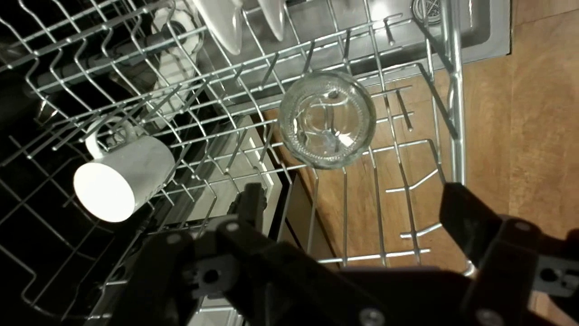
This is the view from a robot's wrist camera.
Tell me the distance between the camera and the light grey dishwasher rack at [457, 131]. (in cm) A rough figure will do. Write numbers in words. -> twenty-three centimetres
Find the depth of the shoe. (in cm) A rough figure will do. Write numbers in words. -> not in frame
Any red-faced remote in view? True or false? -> false
